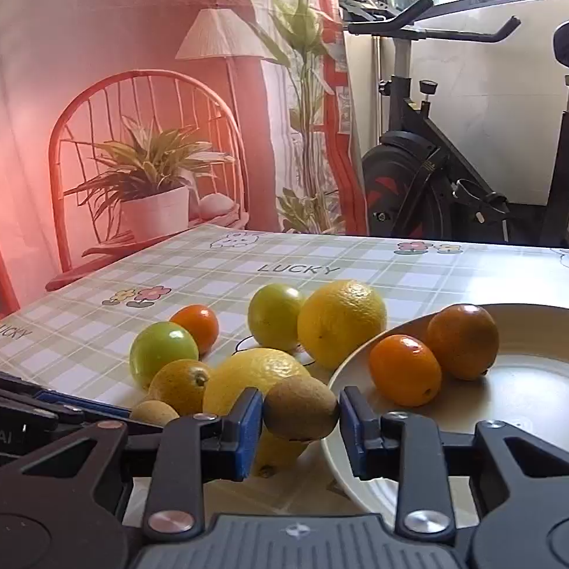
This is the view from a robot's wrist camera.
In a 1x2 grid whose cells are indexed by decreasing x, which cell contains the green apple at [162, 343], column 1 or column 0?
column 1
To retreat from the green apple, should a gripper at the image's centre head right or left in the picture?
right
